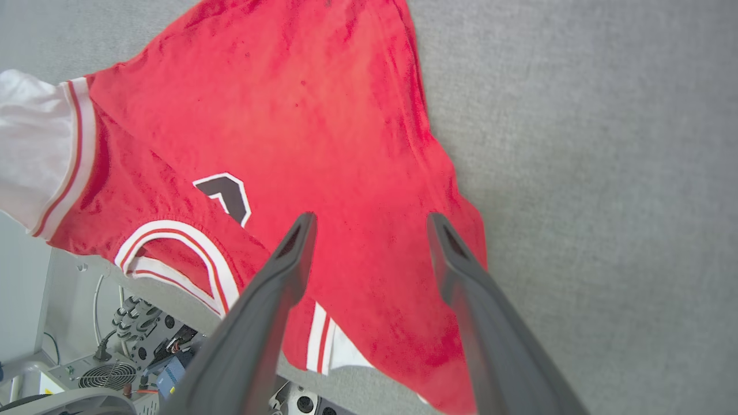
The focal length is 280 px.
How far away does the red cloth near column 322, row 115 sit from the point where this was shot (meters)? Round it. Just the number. 0.19
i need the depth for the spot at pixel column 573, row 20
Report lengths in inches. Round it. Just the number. 6
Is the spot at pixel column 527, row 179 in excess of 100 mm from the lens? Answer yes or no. Yes
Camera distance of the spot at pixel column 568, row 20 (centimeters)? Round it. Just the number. 16
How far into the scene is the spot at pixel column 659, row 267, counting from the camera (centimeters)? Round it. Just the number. 14
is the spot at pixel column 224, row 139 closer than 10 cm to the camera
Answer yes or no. No
